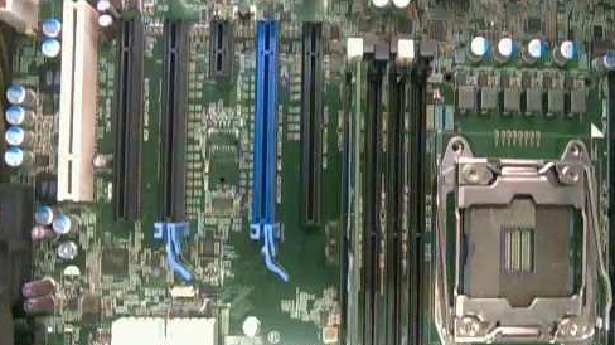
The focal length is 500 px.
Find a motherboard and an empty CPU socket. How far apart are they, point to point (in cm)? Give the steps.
Motherboard: pixel (248, 307), depth ≈ 22.4 cm
Empty CPU socket: pixel (518, 256), depth ≈ 22.7 cm
Difference in the image plane ≈ 12.5 cm
Depth difference = 22.7 - 22.4 = 0.3 cm
Distance = √(difference in the image plane² + depth difference²) = √(12.5² + 0.3²) = 12.5 cm
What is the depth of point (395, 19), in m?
0.23
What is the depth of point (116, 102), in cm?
22.0
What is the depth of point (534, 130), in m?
0.23
